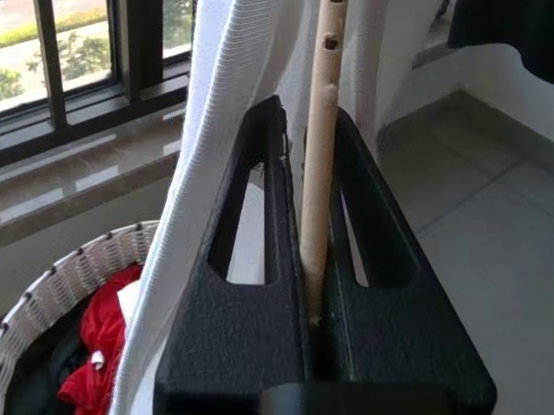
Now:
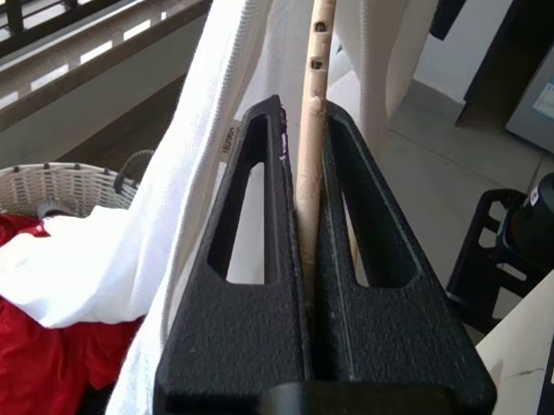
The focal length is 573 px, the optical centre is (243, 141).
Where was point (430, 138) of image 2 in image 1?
out of view
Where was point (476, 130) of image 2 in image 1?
out of view
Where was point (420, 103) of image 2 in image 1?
out of view
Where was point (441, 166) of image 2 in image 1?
out of view
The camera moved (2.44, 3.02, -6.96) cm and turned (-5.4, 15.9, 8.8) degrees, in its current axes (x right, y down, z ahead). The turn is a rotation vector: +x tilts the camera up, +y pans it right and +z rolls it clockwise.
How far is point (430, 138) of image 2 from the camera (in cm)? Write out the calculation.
In image 1: out of view, so can't triangulate
Depth: about 181.1 cm
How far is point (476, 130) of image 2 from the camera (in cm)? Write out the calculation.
In image 1: out of view, so can't triangulate
Depth: about 188.3 cm
